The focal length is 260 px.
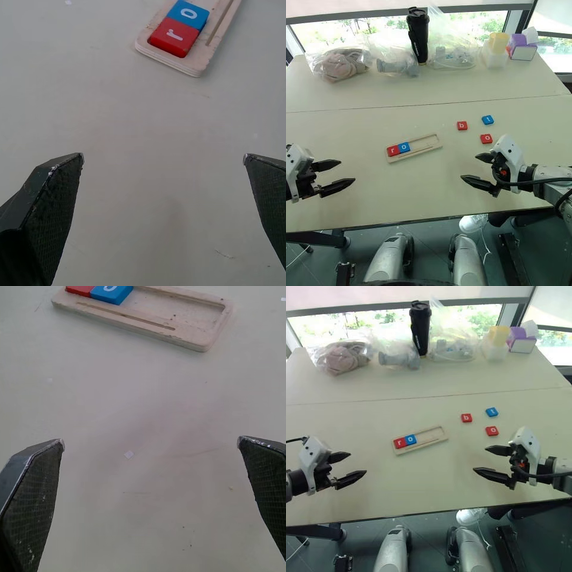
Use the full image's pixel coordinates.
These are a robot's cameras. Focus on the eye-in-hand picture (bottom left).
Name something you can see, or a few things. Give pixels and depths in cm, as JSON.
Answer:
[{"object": "tray", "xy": [186, 327], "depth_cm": 22.3}]

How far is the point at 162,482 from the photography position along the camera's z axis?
156 mm

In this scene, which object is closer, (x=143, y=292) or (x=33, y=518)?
(x=33, y=518)

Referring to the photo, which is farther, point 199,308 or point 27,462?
point 199,308

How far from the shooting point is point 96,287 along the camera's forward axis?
10.06 inches

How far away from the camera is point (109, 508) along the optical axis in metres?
0.149

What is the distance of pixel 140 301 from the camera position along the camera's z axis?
252mm

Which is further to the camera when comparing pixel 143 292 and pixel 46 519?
pixel 143 292

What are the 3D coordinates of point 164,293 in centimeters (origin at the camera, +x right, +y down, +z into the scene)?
(2.1, -13.3, 25.0)

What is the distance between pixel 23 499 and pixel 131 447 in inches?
4.40

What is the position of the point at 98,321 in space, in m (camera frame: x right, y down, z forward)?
(-0.044, -0.106, 0.248)

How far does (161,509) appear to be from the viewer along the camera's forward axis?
0.477 ft

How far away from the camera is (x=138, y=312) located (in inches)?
9.51

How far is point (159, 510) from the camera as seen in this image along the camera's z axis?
0.146 m

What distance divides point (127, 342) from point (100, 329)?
3.6 cm

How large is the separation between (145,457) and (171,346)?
0.103 m

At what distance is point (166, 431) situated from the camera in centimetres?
17.5

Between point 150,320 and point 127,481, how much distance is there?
0.153 metres
